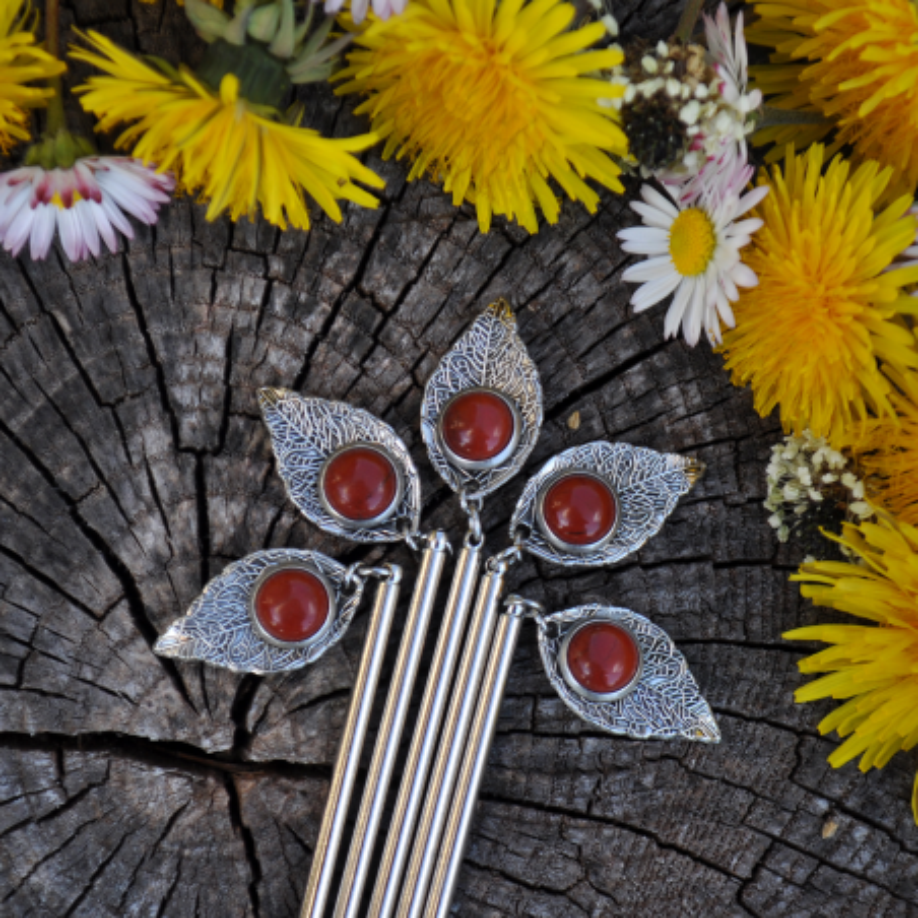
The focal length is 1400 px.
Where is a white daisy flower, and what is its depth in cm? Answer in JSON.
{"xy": [693, 254], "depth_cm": 18.8}
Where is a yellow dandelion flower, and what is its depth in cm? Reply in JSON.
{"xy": [222, 143], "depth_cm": 17.1}
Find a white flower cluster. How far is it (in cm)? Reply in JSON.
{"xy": [811, 484], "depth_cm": 19.3}
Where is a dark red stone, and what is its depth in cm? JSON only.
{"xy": [293, 606], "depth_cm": 18.7}
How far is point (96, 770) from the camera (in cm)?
19.6
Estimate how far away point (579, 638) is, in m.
0.189
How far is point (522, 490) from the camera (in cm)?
19.8
